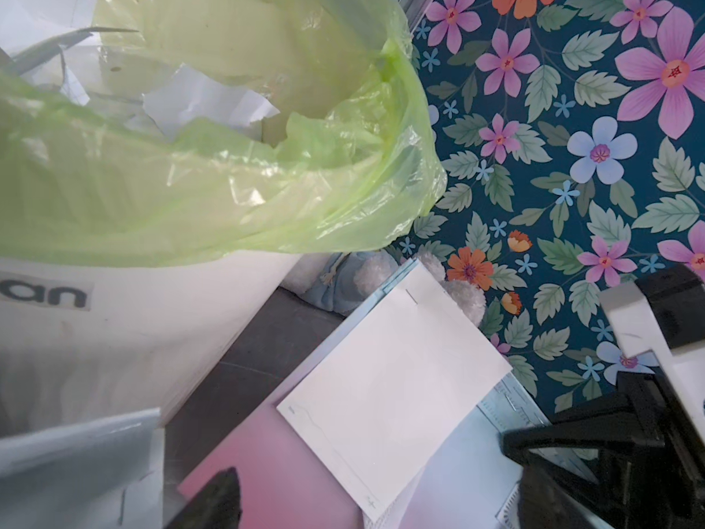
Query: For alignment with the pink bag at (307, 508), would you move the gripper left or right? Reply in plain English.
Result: Pretty sure it's left.
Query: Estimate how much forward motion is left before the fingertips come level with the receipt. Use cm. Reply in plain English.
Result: I'd say 11.1 centimetres.
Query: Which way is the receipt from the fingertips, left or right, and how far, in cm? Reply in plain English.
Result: That's 0.3 centimetres to the right.
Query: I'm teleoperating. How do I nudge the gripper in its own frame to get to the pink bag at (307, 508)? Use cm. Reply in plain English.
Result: It's 4.4 centimetres to the left, 12.1 centimetres down and 7.5 centimetres forward in the gripper's frame.
